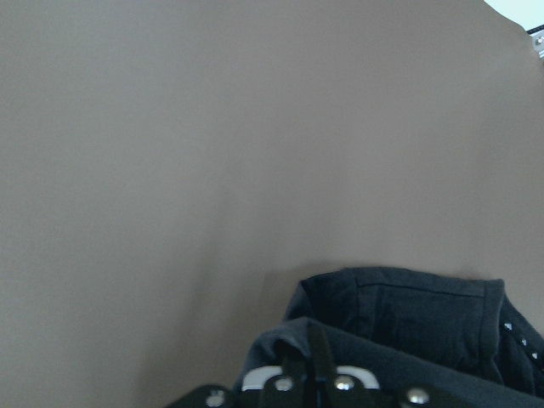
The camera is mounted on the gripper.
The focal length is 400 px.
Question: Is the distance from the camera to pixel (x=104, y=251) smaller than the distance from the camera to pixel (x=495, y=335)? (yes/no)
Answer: yes

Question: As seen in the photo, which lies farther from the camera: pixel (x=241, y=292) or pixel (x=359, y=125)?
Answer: pixel (x=359, y=125)

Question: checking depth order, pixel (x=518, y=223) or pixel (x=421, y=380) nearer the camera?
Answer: pixel (x=421, y=380)

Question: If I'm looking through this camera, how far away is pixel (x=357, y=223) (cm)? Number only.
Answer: 26.9

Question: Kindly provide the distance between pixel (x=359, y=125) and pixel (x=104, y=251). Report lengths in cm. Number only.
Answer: 19.8

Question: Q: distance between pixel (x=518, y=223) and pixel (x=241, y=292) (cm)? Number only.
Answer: 27.5

